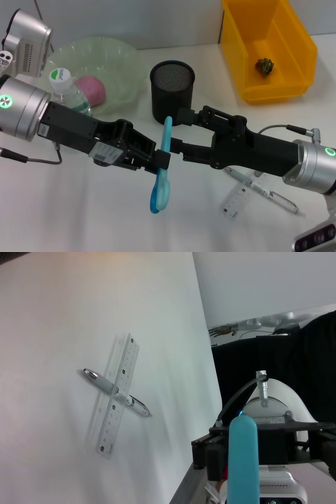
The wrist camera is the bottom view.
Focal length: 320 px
Operator: So how much further back is the surface at (170, 418) than the surface at (17, 410), then, in inches? Use a full sentence.
Robot: With the surface at (17, 410) set to zero depth, the surface at (170, 418) sits at 10.1 in.
Operator: Checking: how far is the ruler at (123, 371) from the surface at (17, 410), in inches? Use a full sentence.
Robot: From the ruler at (123, 371) to the surface at (17, 410) it is 6.0 in.
Operator: How far is it from the surface at (193, 362) over to the surface at (170, 418), in inches? Use a full sentence.
Robot: The Euclidean distance from the surface at (193, 362) to the surface at (170, 418) measures 6.5 in.
